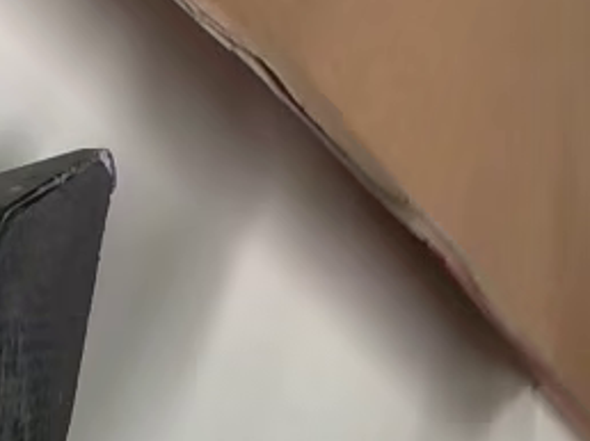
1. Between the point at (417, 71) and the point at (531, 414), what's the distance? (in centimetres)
8.8
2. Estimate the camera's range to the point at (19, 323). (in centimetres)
7.6
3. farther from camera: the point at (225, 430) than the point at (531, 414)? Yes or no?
no
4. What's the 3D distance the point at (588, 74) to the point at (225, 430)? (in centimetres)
16.8
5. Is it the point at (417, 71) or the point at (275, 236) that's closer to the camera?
point at (275, 236)
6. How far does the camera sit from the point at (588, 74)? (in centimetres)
25.6
